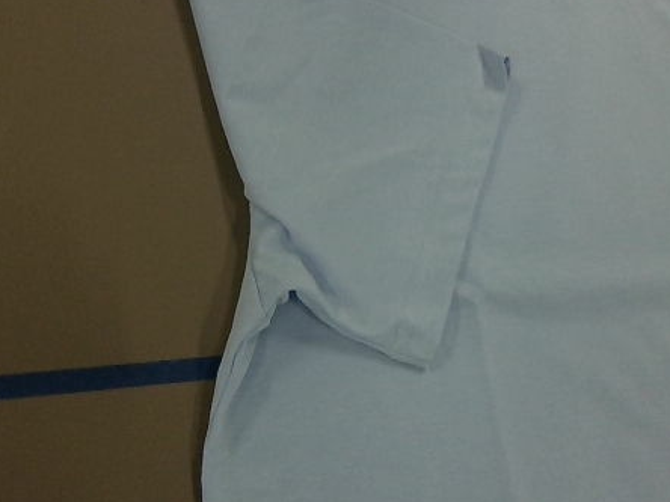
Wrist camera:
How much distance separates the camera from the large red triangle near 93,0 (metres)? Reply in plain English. There isn't a large red triangle in this view.
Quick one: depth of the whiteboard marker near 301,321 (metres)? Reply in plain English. I don't see any whiteboard marker in this image.
